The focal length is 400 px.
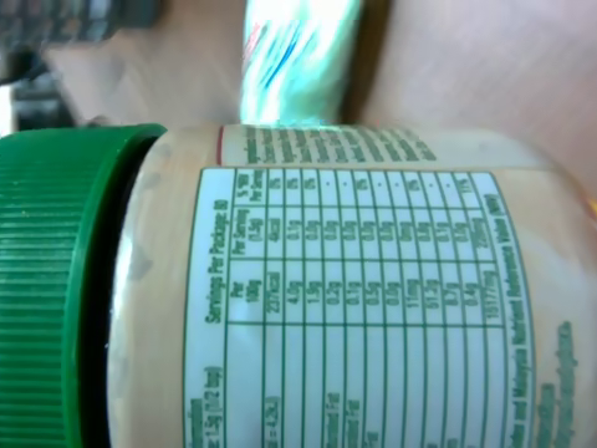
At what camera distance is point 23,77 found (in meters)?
1.694

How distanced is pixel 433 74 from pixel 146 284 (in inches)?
6.87

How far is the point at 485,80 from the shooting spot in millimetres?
170

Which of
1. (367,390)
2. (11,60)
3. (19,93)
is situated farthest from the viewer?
(19,93)

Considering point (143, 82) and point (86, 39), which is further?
point (143, 82)

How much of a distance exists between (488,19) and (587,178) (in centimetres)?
7.3

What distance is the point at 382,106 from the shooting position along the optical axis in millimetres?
208

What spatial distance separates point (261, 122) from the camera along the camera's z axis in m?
0.212

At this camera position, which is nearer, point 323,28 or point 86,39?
point 323,28

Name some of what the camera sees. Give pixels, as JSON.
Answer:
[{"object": "green-lidded jar", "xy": [381, 274]}]

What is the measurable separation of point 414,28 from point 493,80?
0.045 m

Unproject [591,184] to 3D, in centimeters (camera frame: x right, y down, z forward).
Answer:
(10.6, -1.4, 15.1)

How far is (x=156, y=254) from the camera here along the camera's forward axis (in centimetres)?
5.2

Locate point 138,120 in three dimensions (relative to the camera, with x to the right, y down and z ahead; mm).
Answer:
(-176, -114, 433)

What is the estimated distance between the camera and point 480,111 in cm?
17.4

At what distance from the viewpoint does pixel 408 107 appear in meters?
0.197

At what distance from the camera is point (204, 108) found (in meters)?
0.330
